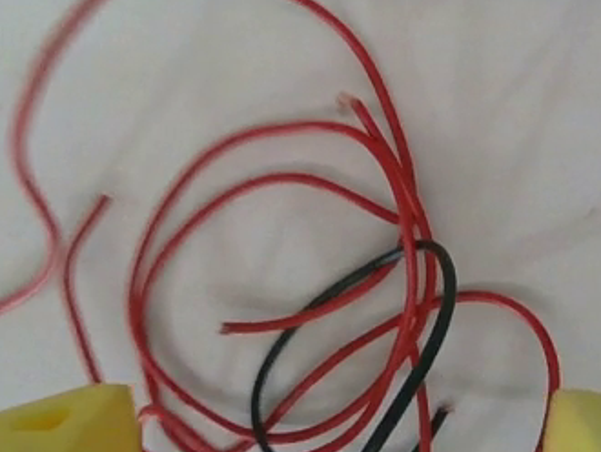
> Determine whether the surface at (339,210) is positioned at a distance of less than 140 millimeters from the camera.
No
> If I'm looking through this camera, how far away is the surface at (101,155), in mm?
233 millimeters
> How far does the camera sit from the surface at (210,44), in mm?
222 millimeters
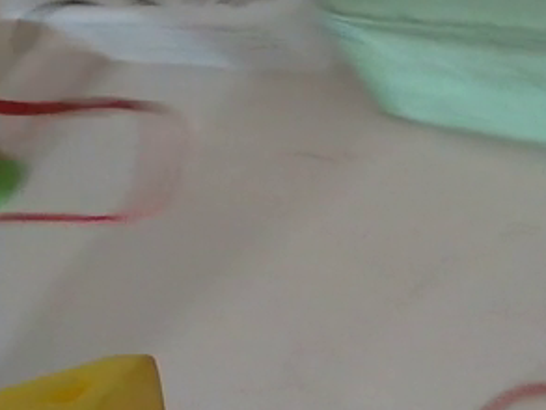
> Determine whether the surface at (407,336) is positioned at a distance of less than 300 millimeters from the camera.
No
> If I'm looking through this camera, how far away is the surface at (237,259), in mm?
489 millimeters
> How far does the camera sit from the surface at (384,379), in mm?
389 millimeters
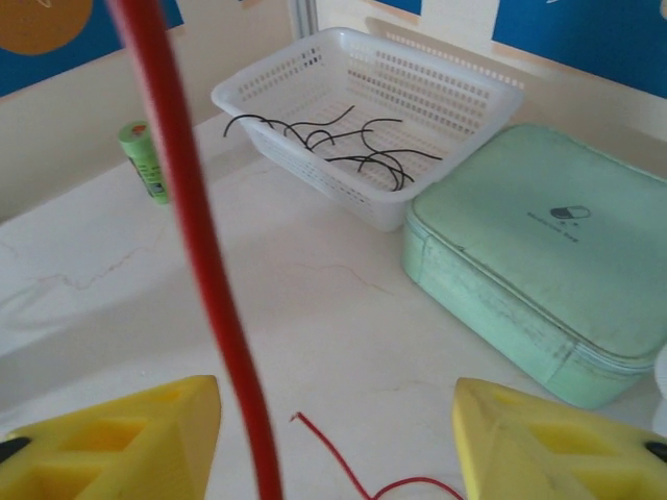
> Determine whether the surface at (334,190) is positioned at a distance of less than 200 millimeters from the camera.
No
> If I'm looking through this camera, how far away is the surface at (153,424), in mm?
69 millimeters
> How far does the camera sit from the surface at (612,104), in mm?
475 millimeters
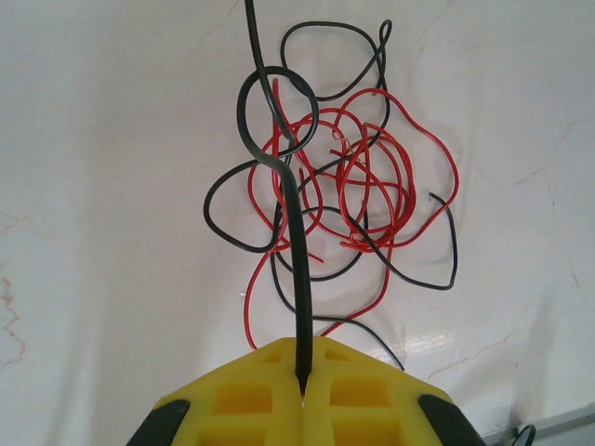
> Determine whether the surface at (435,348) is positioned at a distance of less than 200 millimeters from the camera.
No
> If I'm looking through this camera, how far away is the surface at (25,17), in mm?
263 millimeters
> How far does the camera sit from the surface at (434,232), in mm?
317 millimeters
